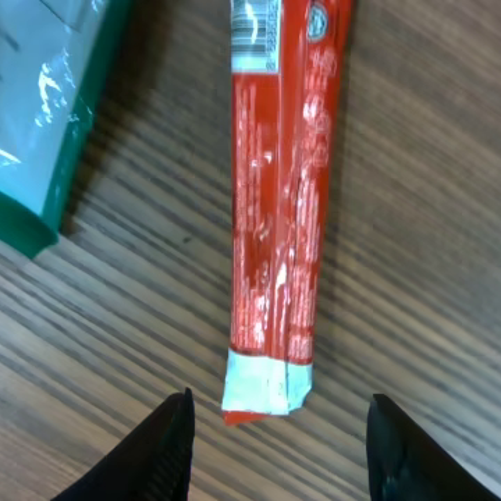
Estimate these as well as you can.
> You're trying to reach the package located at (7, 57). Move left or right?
left
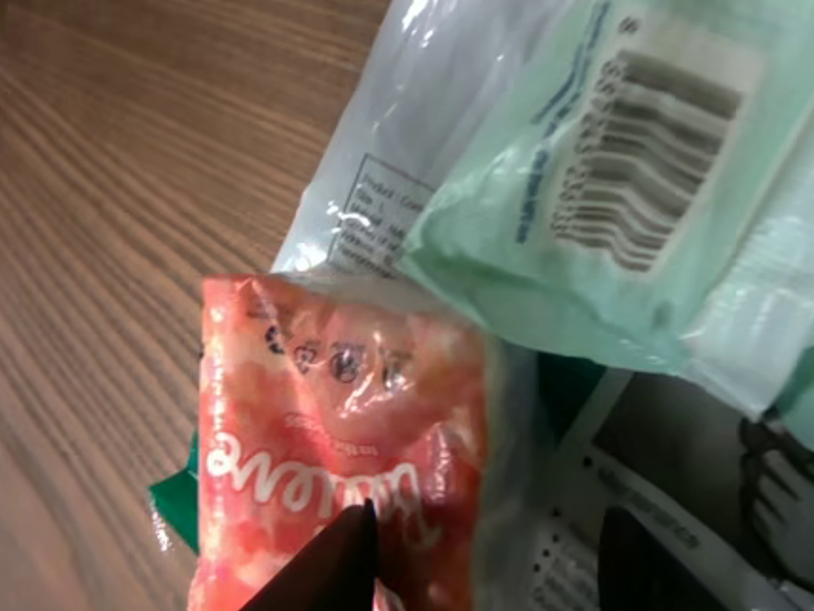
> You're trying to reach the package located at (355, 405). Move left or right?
left
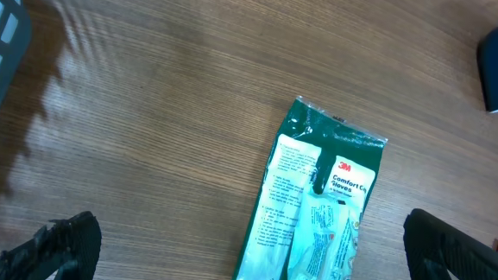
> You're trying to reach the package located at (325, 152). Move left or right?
right
